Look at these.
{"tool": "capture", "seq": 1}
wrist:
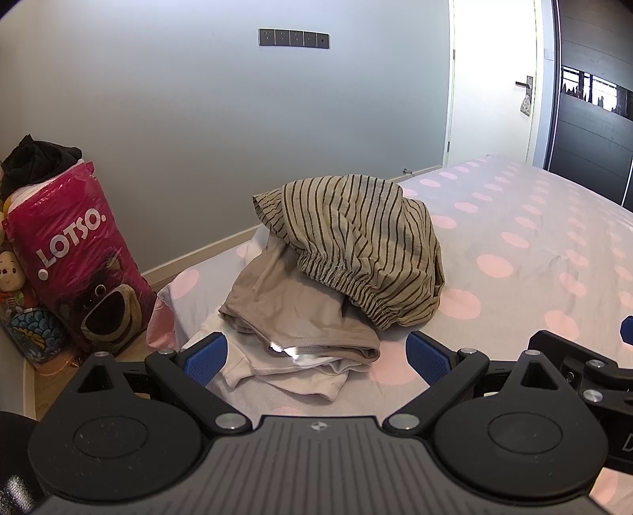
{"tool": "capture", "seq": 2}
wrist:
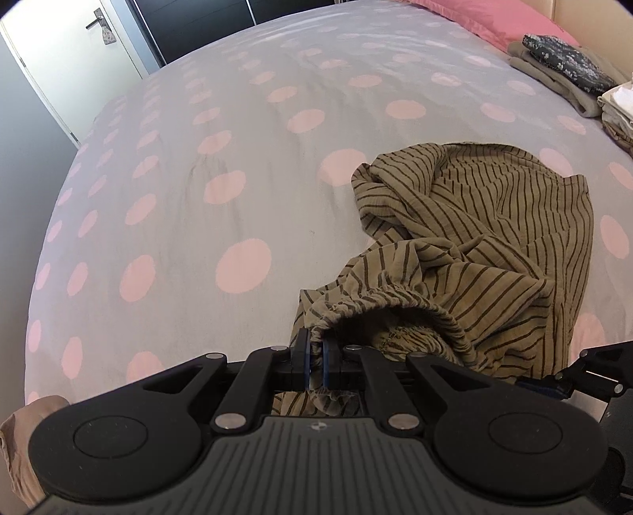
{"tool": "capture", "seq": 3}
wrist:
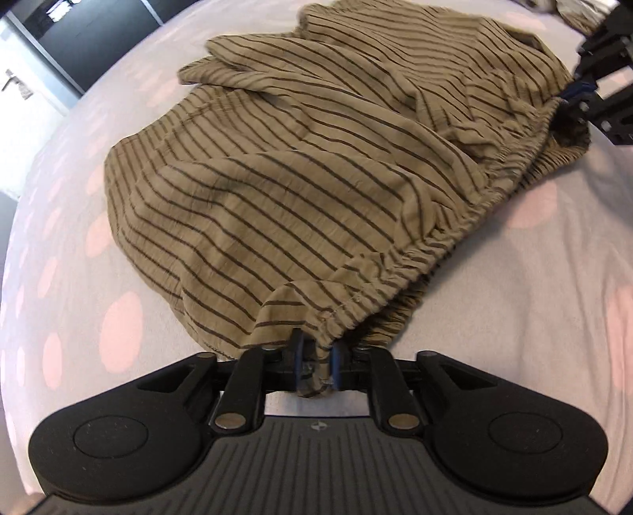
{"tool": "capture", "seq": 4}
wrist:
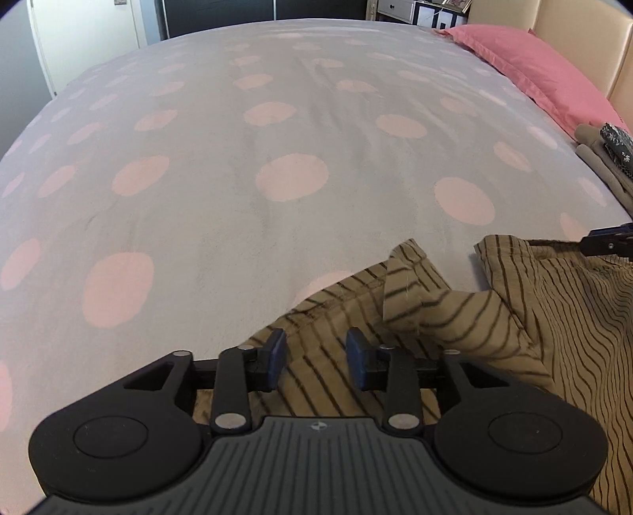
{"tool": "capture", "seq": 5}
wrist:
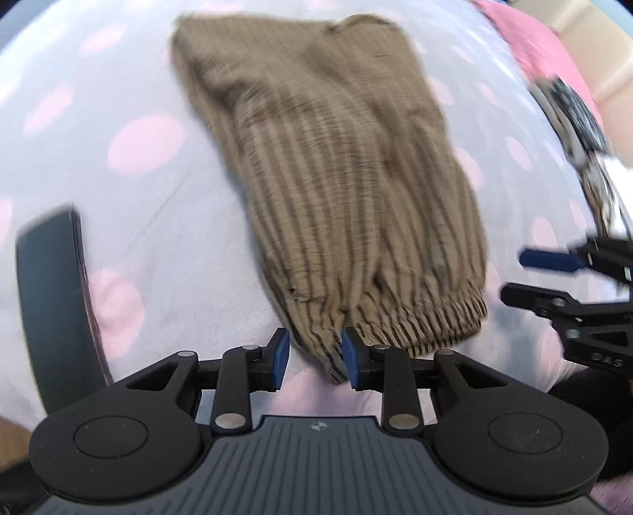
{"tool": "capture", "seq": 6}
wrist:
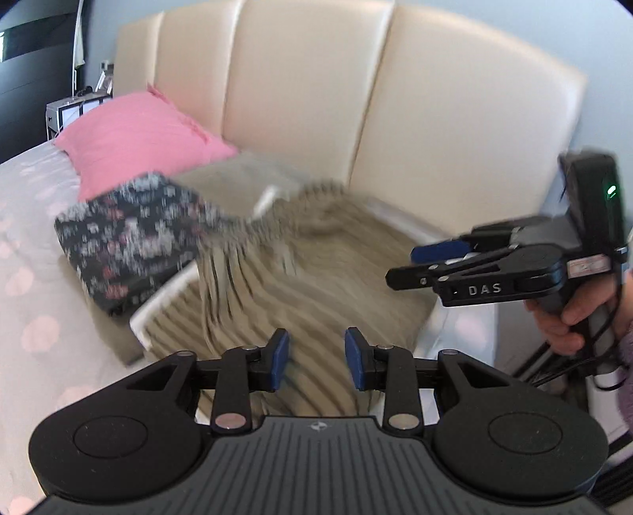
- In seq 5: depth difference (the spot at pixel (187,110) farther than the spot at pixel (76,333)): 6.9 centimetres
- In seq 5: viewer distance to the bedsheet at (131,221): 15.2 centimetres
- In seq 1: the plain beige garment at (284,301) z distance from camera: 33.3 centimetres
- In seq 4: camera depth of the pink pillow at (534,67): 53.1 centimetres
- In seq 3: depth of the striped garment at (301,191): 14.4 centimetres
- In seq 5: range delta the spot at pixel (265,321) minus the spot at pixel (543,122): -23.4 centimetres
